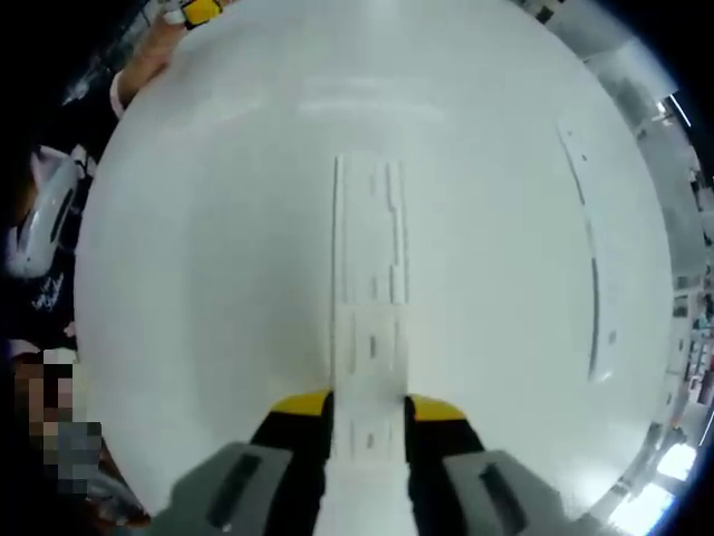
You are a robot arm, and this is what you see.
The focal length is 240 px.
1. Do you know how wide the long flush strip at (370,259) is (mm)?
Best guess: 39 millimeters.
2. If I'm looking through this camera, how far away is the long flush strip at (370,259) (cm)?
I'd say 12.3 centimeters.
